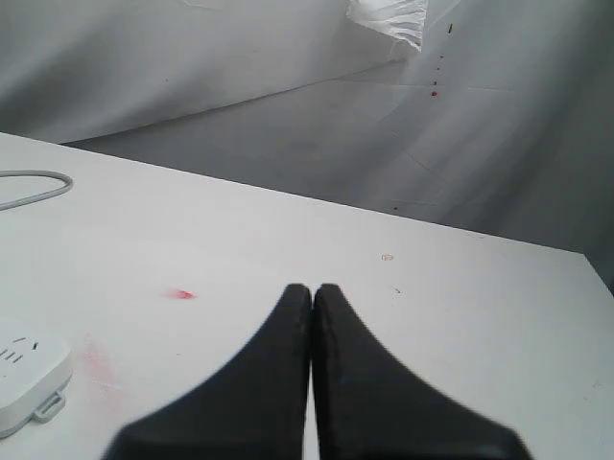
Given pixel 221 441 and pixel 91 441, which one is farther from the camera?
pixel 91 441

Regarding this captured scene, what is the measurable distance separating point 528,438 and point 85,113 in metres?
0.934

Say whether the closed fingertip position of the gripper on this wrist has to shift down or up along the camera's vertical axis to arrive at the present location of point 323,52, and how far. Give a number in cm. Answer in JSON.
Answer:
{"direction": "up", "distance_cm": 34.2}

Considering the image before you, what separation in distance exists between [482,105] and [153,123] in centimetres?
65.8

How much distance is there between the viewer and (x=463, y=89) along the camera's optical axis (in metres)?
0.913

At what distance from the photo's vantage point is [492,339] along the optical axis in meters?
0.480

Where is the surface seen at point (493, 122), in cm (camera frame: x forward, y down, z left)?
(93.9, -18.2, -37.0)

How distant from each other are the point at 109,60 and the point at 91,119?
0.420 feet

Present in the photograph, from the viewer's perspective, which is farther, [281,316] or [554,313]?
[554,313]

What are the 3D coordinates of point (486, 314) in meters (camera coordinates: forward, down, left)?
(0.519, 0.109, -0.197)

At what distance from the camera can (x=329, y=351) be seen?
84mm

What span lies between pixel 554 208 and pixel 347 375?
1.066 metres

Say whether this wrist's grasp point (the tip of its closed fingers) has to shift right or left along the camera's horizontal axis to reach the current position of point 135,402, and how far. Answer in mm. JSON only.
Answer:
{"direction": "left", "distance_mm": 124}

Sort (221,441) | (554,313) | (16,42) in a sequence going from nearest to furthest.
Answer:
1. (221,441)
2. (554,313)
3. (16,42)

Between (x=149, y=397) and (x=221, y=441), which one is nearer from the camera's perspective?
(x=221, y=441)

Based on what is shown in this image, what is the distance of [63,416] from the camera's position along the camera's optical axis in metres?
0.321

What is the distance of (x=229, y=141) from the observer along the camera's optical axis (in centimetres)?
100.5

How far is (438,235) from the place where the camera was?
26.71 inches

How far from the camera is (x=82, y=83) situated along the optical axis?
3.057ft

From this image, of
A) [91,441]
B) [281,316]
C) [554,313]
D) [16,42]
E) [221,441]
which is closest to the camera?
[221,441]

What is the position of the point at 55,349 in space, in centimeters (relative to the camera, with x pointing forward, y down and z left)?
(32.8, 9.3, 17.2)

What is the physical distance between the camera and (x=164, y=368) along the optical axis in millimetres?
377

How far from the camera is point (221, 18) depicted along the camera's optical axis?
0.886 metres

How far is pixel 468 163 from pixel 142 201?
66.8 centimetres

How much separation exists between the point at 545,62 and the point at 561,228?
1.170 feet

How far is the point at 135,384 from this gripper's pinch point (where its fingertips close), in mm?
287

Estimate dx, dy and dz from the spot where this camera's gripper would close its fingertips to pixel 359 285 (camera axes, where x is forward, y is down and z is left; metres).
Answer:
(0.409, 0.046, -0.058)
